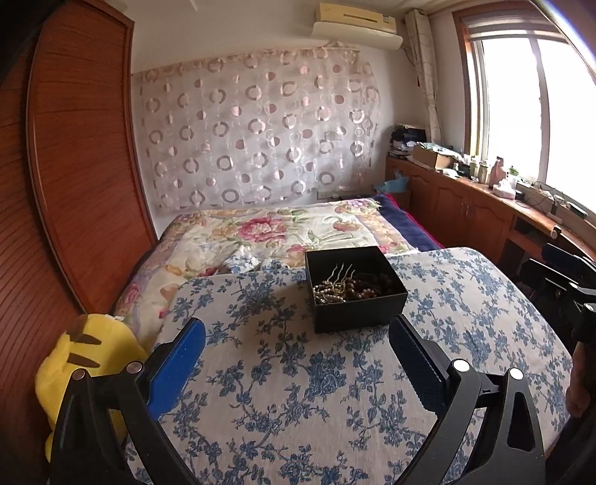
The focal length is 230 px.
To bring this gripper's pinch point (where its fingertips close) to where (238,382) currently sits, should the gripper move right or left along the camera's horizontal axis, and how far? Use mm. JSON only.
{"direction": "left", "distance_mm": 71}

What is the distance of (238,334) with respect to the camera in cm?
30.5

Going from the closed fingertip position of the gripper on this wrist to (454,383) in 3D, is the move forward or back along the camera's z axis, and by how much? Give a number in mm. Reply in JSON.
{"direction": "back", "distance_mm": 75}

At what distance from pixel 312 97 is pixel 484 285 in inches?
79.79

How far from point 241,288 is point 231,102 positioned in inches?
75.63

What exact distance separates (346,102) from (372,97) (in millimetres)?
283

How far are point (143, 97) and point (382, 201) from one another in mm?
2290

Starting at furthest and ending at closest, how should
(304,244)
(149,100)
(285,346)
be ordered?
(149,100) > (304,244) > (285,346)

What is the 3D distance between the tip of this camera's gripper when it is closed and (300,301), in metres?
0.23

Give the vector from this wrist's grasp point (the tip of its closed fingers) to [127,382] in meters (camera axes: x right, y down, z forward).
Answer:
(-0.057, 0.009, -0.078)

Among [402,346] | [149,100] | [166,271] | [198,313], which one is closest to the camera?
[402,346]

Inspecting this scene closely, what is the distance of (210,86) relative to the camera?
1.51 metres

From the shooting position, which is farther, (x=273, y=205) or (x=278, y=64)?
(x=273, y=205)

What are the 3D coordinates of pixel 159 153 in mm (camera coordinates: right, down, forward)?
(-1290, -936, 1711)

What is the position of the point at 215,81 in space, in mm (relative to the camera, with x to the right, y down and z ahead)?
(-723, -1512, 1491)

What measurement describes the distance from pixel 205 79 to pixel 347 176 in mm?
1660

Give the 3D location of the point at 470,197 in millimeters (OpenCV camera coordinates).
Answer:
(1153, -373, 1175)

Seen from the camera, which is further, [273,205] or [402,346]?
[273,205]

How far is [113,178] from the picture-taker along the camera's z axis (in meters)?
0.78

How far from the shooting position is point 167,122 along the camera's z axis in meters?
1.58

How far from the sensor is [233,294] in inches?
14.90

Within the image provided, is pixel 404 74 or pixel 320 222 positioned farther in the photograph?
pixel 404 74

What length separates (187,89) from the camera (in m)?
1.47

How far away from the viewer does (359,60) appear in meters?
1.55

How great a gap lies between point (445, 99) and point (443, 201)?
1.09 m

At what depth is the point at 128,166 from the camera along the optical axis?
899 millimetres

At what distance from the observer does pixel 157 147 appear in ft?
5.50
